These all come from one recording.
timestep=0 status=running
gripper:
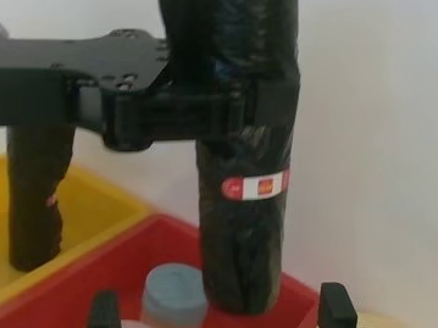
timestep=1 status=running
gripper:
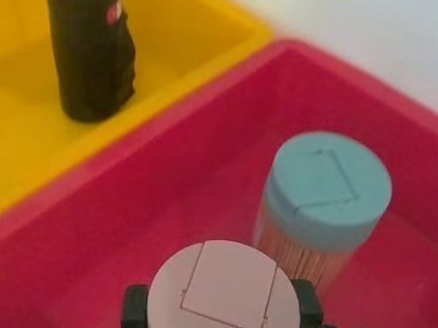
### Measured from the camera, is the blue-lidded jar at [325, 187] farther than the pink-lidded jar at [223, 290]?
yes

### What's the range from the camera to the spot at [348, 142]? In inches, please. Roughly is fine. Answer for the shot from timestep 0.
approx. 15 inches

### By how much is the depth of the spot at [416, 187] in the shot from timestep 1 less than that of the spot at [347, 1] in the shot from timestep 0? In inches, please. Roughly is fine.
3 inches

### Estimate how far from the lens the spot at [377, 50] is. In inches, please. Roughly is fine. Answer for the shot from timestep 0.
approx. 14 inches

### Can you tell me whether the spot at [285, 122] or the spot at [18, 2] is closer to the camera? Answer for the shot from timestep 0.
the spot at [285, 122]

